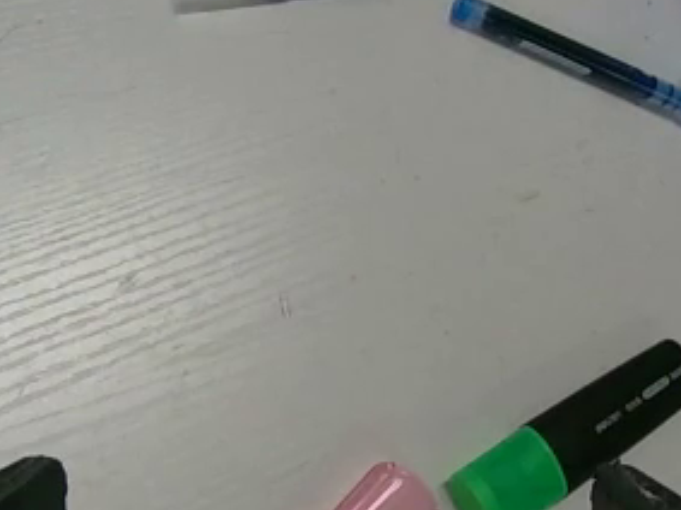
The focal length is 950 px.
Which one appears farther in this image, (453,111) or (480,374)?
(453,111)

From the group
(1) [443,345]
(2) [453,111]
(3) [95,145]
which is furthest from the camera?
(2) [453,111]

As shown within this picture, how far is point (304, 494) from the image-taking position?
0.28m

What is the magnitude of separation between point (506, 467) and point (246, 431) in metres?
0.08

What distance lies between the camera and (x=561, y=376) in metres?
0.33

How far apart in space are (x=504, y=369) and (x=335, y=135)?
0.10m

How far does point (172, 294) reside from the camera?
0.29 meters

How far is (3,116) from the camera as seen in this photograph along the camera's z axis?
0.29 metres

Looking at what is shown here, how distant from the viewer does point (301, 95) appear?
1.065 feet

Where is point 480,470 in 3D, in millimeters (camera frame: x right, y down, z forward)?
(44, 68, 291)

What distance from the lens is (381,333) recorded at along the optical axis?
308 millimetres

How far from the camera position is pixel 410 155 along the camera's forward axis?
0.33m

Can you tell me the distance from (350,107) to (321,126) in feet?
0.04

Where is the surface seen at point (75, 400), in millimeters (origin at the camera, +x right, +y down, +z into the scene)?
(-76, 42, 269)

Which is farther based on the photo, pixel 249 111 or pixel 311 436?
pixel 249 111

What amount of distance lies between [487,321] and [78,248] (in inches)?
5.36

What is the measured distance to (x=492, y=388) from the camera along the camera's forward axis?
1.038 feet

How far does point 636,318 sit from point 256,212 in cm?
14.6

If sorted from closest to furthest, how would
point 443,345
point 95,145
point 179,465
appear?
1. point 179,465
2. point 95,145
3. point 443,345

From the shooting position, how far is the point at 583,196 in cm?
35.3

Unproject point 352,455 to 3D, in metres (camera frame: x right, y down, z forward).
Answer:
(0.004, 0.063, 0.292)

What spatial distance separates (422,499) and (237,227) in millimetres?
103

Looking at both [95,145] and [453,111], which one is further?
[453,111]
